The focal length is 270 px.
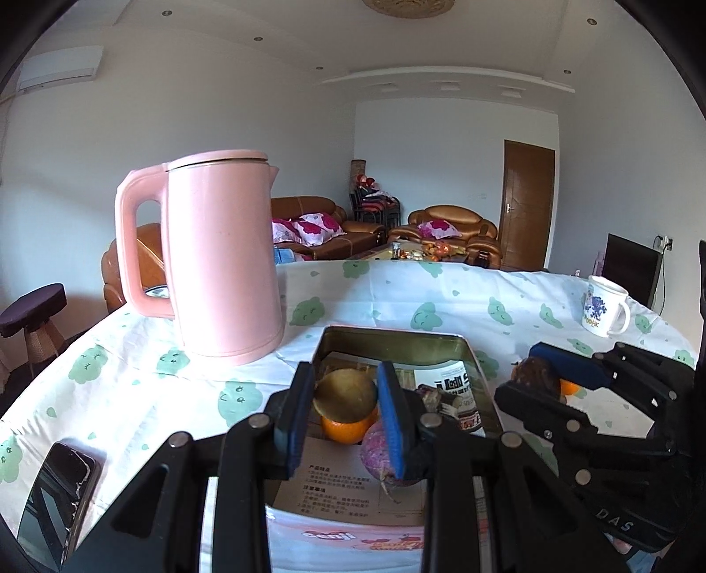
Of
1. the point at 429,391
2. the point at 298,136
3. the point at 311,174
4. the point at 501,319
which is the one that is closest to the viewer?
the point at 429,391

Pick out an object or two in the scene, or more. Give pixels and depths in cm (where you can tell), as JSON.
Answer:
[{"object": "round brown fruit", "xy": [344, 394], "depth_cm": 11.2}, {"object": "purple fruit", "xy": [379, 454], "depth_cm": 14.3}, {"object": "metal tray", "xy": [396, 337], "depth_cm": 28.3}, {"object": "white mug", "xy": [604, 304]}, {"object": "phone", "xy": [53, 498]}, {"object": "pink kettle", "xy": [221, 255], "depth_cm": 24.1}]

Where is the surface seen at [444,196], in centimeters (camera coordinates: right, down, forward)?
(157.8, -167.7, 388.5)

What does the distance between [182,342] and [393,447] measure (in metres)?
0.291

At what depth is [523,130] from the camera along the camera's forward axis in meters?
2.894

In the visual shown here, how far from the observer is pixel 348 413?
0.111 metres

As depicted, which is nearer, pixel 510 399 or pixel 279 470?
pixel 279 470

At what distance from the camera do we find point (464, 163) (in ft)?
11.677

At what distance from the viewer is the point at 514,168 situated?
3.218 meters

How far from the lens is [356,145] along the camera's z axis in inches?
168.31

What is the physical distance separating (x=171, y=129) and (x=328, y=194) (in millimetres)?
2607

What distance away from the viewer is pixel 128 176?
0.594 ft

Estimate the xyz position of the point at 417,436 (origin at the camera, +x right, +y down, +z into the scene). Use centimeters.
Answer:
(2.2, 4.2, 7.4)

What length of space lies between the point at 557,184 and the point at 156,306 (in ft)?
15.705

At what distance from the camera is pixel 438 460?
6.0 cm

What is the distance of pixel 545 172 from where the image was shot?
297.5 cm

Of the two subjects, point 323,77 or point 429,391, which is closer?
point 429,391

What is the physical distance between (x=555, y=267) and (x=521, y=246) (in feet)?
2.214
